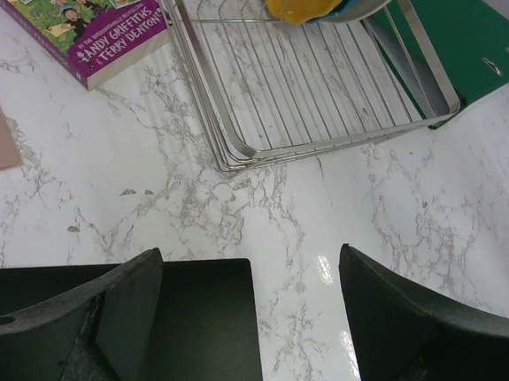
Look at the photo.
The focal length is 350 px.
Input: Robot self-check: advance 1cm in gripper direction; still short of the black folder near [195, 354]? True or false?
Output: true
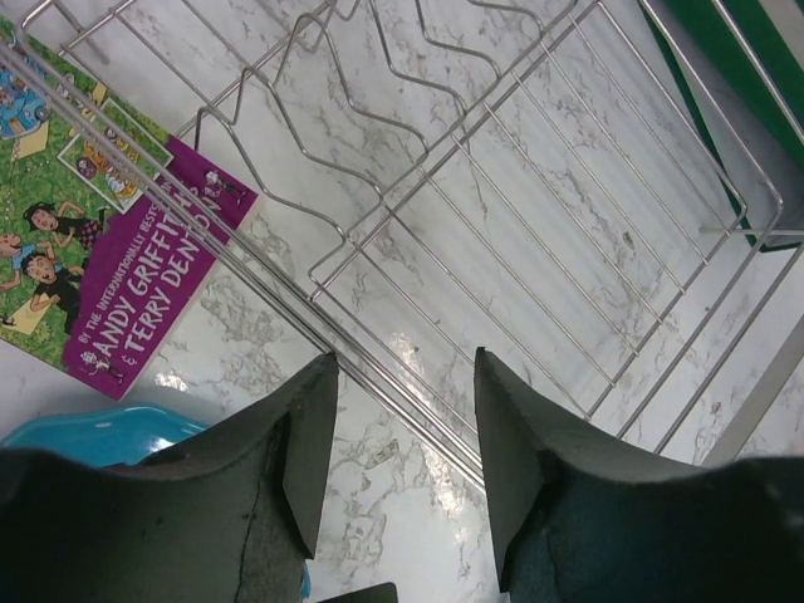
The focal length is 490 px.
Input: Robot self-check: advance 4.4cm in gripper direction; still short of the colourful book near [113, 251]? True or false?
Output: true
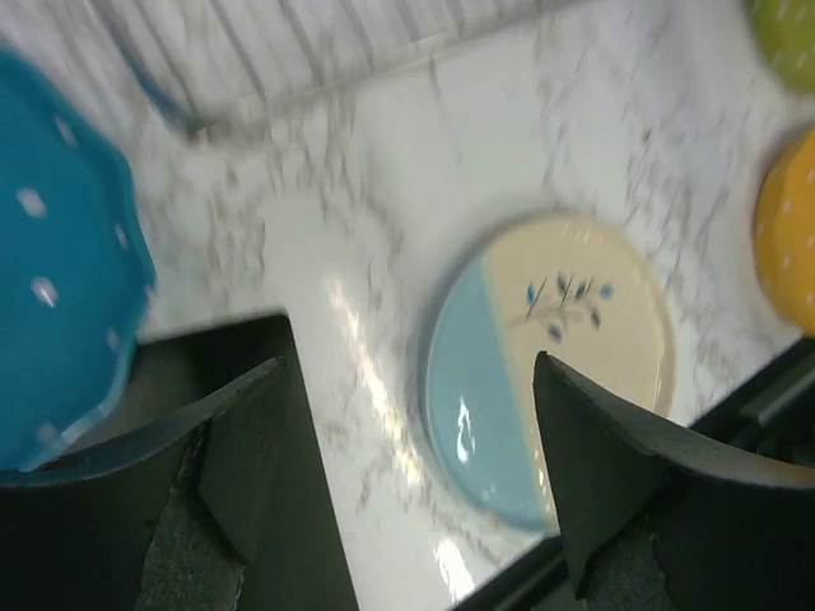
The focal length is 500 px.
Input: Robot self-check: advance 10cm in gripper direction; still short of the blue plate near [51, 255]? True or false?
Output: false
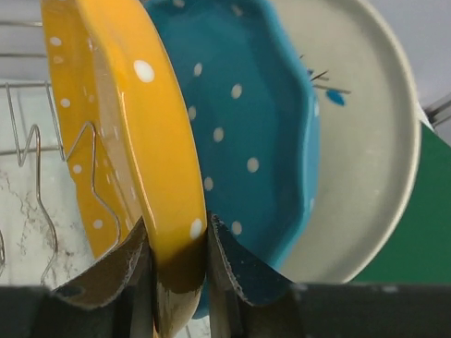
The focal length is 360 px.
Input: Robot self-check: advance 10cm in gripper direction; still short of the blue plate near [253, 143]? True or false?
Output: false
